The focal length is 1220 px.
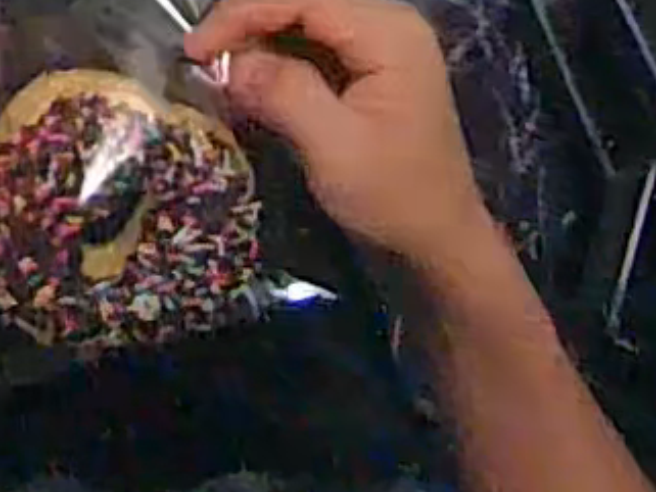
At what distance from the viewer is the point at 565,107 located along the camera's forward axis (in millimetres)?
862

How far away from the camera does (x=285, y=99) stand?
0.370m

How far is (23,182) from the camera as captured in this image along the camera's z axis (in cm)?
37.8

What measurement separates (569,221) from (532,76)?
4.28 inches

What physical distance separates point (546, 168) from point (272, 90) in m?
0.547

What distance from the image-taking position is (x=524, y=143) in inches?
35.03

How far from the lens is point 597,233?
2.883 feet

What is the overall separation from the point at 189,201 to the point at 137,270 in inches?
1.32

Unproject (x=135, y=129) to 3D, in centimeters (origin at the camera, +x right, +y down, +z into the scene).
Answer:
(-6.1, -3.7, 38.0)

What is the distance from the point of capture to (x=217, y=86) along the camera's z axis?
385 mm

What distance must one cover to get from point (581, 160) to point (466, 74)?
0.103 m

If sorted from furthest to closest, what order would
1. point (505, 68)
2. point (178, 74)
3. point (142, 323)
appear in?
point (505, 68), point (142, 323), point (178, 74)

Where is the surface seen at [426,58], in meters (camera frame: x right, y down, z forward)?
(0.031, -0.061, 0.392)

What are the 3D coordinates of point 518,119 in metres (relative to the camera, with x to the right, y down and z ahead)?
(0.137, -0.092, 0.886)

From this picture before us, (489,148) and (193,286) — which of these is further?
(489,148)

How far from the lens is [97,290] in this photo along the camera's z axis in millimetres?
410

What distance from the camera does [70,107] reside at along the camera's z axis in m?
0.371

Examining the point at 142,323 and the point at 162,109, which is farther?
the point at 142,323

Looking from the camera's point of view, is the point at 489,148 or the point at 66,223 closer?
the point at 66,223

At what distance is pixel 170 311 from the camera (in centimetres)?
41.6

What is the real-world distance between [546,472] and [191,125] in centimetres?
18.6

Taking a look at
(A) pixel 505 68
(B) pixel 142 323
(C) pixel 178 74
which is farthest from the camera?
(A) pixel 505 68

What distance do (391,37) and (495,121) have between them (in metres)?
0.520
